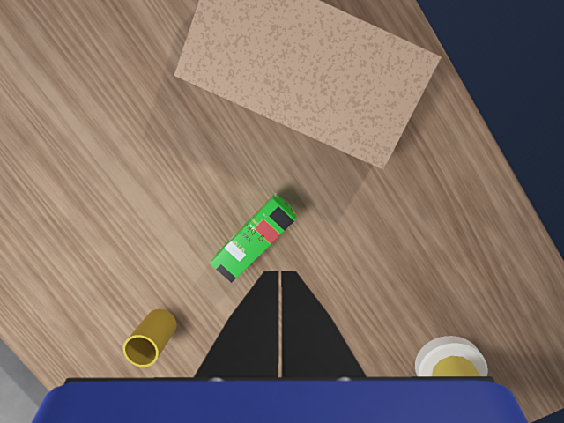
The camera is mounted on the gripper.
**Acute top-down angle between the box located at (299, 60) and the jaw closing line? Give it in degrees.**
24

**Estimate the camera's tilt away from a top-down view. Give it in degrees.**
14

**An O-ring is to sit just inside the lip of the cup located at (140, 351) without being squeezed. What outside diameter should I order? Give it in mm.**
40

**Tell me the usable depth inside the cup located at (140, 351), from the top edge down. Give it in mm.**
62

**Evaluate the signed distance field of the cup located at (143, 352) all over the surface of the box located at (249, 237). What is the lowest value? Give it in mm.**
117

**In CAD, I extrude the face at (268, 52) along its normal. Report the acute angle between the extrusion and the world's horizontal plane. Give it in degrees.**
90

